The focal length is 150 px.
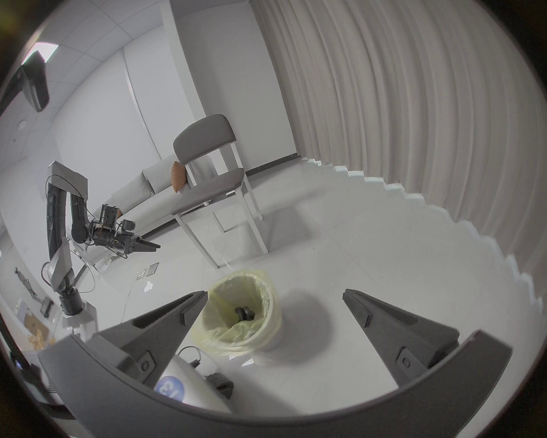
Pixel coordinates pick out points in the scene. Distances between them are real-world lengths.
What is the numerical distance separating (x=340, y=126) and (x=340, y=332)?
5.209 ft

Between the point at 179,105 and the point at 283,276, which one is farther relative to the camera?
the point at 179,105

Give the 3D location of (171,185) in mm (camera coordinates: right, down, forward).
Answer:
(-1373, -462, 1714)

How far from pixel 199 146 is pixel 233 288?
2.686 feet

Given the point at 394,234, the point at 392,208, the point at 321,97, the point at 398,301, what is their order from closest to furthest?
1. the point at 398,301
2. the point at 394,234
3. the point at 392,208
4. the point at 321,97

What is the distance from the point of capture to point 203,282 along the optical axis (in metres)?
0.79

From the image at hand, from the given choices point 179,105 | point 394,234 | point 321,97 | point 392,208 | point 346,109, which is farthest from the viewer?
point 179,105

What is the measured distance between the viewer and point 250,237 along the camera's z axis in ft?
3.33

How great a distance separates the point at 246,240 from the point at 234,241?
0.342 feet

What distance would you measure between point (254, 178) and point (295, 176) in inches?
28.17

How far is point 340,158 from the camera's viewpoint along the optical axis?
142.0cm

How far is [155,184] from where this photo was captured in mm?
1689

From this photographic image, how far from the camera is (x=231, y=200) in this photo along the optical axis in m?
0.64

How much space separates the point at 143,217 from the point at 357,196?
7.083ft

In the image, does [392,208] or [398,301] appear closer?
[398,301]

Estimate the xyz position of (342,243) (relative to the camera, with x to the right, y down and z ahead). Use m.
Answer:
(0.362, 0.126, 0.729)

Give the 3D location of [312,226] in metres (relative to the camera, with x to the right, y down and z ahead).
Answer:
(0.245, 0.042, 0.914)

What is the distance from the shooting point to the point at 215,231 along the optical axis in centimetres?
123.1

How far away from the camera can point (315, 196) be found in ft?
3.90

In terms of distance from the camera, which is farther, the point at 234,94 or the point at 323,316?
the point at 234,94

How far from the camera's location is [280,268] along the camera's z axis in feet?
2.40

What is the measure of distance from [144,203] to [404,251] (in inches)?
98.68

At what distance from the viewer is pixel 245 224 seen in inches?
45.92
